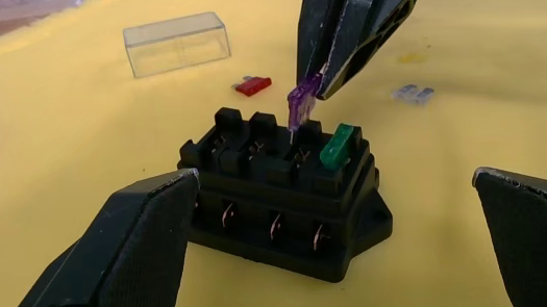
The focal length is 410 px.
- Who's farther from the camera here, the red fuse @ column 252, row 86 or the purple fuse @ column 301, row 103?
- The red fuse
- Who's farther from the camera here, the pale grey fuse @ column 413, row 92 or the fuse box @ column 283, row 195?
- The pale grey fuse
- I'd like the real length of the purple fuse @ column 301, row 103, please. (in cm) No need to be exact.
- About 2 centimeters
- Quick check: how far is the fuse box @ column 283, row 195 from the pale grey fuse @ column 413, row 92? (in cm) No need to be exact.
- About 12 centimeters
